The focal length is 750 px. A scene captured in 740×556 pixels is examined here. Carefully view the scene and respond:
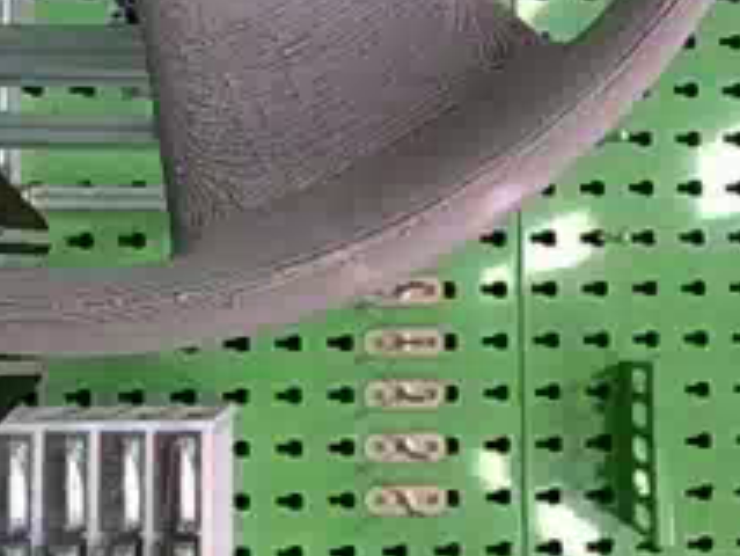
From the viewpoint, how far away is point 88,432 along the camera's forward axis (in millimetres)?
548

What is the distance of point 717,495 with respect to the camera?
2.400 ft

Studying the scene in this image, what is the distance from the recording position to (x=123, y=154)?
28.50 inches

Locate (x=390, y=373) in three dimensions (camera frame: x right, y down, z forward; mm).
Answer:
(19, 92, 717)

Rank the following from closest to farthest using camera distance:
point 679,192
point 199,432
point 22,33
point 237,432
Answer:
point 22,33
point 199,432
point 237,432
point 679,192

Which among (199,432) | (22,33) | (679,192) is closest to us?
(22,33)

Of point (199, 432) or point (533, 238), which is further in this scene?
point (533, 238)

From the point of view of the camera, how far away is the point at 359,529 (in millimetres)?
705

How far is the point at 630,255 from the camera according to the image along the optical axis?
0.747m

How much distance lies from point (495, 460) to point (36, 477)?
0.409m

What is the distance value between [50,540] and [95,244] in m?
0.286

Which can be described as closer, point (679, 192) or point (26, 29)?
point (26, 29)

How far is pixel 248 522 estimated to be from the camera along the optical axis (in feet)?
2.291

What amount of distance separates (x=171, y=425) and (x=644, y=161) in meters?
0.518

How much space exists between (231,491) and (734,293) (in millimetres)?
526

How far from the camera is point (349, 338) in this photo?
748mm

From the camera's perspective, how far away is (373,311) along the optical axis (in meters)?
0.722

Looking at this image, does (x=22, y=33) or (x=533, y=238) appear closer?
(x=22, y=33)

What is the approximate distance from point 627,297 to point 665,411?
0.125 m

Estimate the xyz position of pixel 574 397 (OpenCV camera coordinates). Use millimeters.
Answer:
(198, 117, 731)

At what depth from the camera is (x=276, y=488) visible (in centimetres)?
70.3

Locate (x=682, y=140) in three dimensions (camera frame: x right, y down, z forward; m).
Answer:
(0.319, -0.140, 0.781)

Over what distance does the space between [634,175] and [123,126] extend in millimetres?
501
